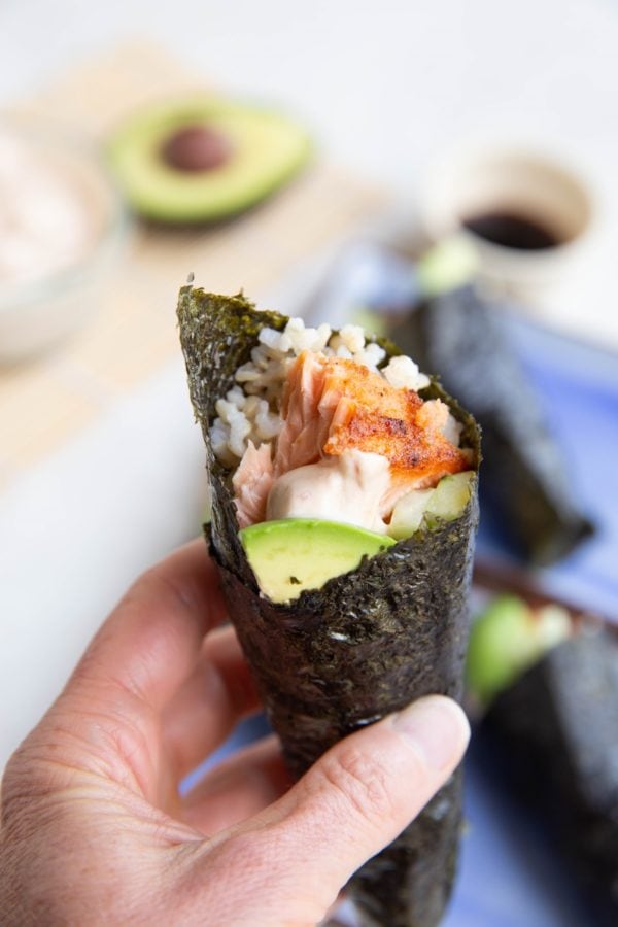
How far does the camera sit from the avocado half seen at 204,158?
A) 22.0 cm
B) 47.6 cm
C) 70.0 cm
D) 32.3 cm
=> C) 70.0 cm
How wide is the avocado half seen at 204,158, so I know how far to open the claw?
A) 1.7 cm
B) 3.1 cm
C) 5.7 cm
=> C) 5.7 cm
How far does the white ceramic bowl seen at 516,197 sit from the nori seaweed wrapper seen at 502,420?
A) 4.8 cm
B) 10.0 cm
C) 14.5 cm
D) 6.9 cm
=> C) 14.5 cm
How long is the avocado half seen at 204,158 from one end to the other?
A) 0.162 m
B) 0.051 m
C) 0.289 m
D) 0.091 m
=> D) 0.091 m
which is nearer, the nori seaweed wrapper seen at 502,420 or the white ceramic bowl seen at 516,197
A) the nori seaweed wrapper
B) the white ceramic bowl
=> A) the nori seaweed wrapper
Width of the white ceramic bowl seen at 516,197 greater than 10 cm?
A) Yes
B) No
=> B) No
